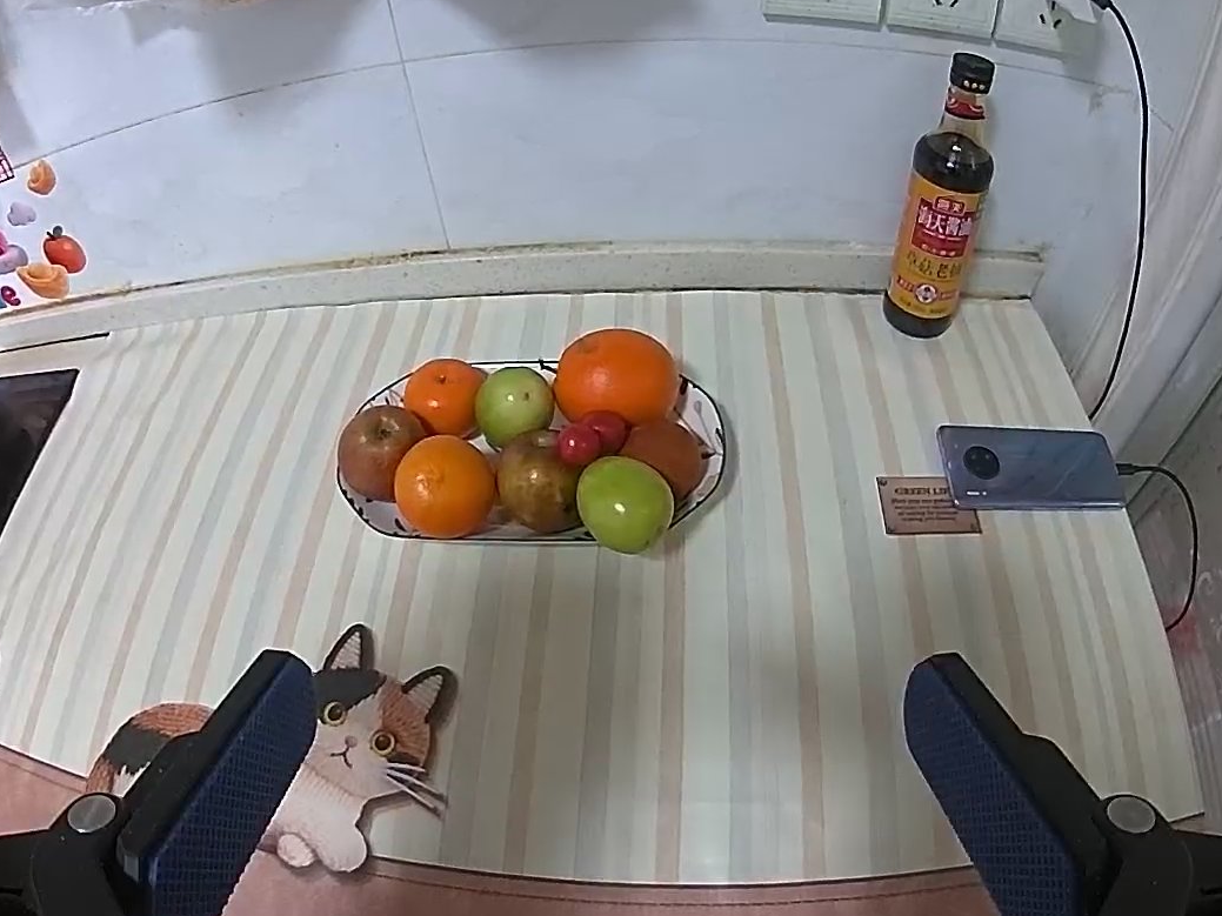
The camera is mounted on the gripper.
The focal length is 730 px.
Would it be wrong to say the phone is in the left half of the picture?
yes

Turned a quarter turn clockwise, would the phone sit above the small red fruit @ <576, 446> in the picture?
no

